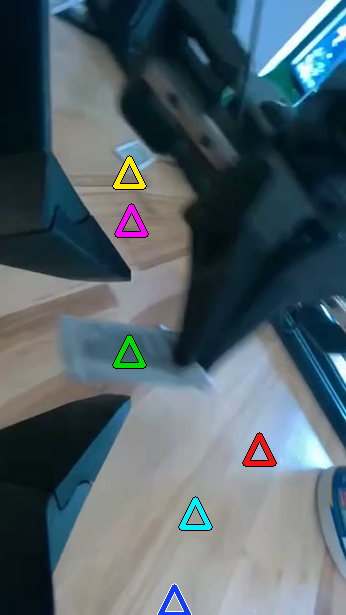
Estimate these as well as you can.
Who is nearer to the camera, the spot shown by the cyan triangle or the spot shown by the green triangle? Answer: spot shown by the green triangle
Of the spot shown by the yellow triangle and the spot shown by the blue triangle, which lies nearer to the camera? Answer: spot shown by the blue triangle
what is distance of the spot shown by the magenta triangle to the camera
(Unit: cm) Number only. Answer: 29.6
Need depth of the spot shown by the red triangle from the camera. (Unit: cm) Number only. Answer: 28.7
